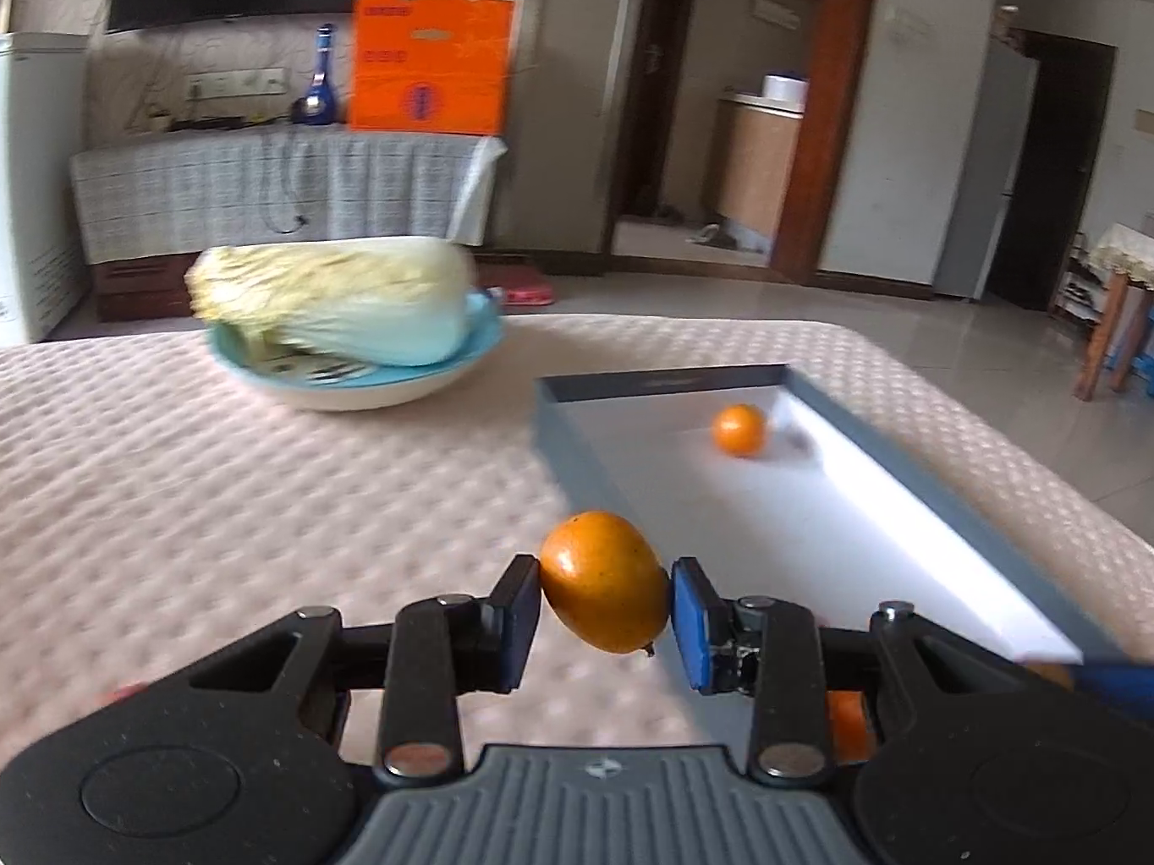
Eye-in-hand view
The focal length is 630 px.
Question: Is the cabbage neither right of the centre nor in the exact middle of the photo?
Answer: Yes.

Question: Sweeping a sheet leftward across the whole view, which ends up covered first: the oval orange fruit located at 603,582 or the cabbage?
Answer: The oval orange fruit.

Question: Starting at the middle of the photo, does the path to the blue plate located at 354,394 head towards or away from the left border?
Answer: Towards.

